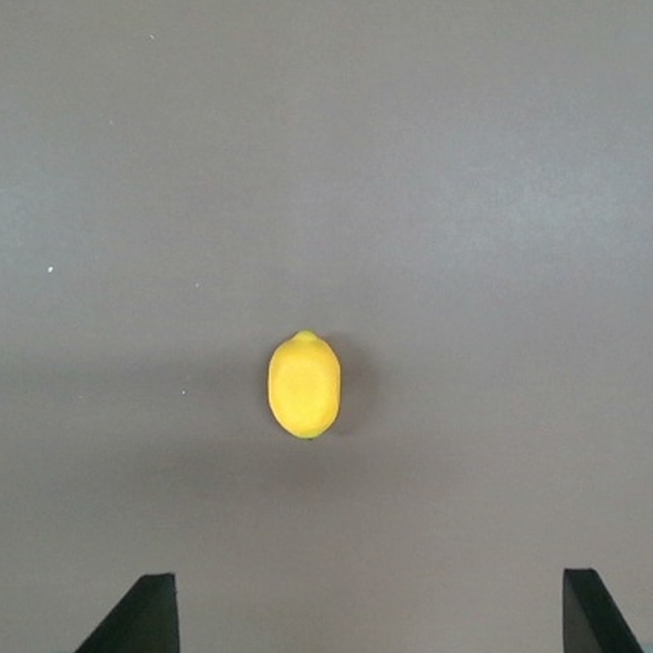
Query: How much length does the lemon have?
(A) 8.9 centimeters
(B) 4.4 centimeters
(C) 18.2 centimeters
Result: A
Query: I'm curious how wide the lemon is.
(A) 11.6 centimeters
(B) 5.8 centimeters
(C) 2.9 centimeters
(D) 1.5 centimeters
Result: B
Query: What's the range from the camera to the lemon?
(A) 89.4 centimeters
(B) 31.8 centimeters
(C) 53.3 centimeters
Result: C
